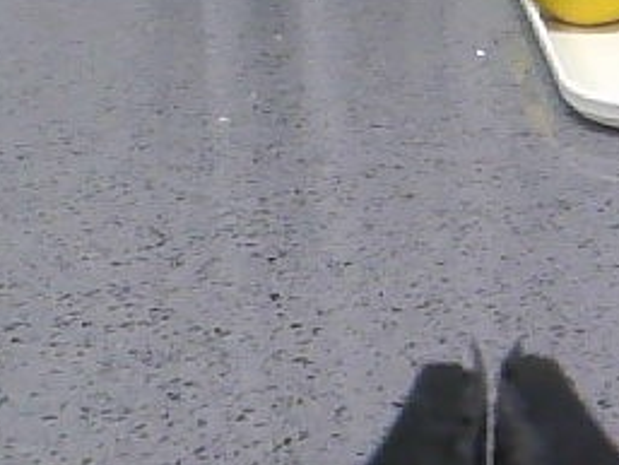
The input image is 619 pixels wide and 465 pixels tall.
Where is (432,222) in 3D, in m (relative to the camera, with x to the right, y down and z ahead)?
(0.037, -0.003, 0.358)

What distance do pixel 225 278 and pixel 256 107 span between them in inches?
5.60

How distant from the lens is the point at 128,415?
0.284 meters

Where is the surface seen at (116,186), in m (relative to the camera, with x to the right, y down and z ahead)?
(-0.063, -0.016, 0.408)

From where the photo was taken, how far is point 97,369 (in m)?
0.303

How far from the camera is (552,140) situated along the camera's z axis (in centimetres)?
41.0

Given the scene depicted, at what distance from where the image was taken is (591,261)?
1.063ft

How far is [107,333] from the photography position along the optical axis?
0.320 meters

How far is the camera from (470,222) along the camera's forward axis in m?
0.355

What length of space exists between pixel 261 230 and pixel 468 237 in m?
0.064

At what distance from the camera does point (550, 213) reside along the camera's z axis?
35.4 cm

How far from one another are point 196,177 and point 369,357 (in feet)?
0.452

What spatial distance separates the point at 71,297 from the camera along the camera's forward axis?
34.0 centimetres

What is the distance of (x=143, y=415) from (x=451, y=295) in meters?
0.085

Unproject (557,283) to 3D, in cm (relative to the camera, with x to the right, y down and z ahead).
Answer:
(6.7, 1.4, 31.5)

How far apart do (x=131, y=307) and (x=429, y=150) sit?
0.129 meters

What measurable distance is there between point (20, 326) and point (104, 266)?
0.115ft

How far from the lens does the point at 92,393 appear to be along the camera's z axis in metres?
0.294
